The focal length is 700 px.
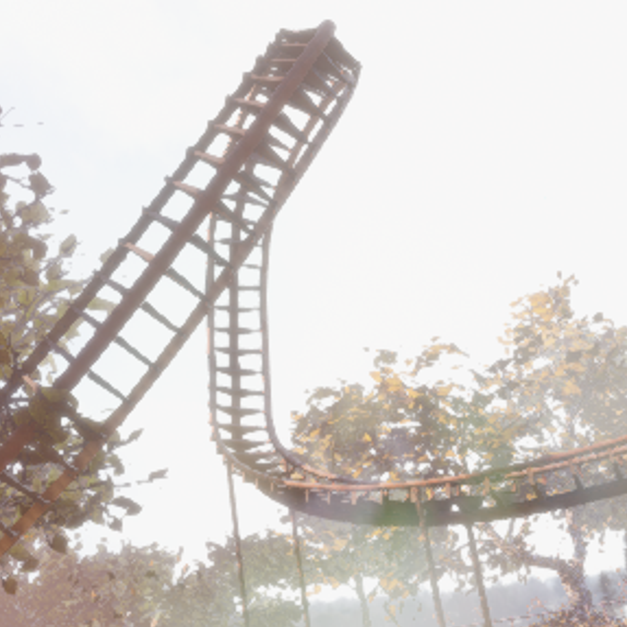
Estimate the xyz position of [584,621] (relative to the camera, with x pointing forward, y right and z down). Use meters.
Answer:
(52.27, 22.28, 25.16)

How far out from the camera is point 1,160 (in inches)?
704

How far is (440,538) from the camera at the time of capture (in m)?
73.6

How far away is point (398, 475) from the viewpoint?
52.7 meters

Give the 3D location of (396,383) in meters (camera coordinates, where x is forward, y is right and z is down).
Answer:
(47.55, 5.77, 5.04)

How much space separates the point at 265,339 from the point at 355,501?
11.5m

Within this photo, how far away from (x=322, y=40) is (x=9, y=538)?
13515mm

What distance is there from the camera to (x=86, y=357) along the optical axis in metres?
14.4

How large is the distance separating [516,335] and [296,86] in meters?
57.9

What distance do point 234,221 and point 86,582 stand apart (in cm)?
5712

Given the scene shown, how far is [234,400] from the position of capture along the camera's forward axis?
2703 centimetres

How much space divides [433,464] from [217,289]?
38013 millimetres

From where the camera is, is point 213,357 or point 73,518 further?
point 213,357

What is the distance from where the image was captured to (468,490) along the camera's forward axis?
55.5 metres

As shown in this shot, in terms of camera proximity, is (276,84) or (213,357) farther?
(213,357)

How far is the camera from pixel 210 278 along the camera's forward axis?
1088 inches

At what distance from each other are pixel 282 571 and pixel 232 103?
62962 millimetres

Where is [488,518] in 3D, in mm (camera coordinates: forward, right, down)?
(15822, 4189, 4918)

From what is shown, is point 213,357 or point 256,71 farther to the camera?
point 213,357

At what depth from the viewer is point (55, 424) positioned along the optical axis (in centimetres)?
1370

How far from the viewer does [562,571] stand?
54888 mm
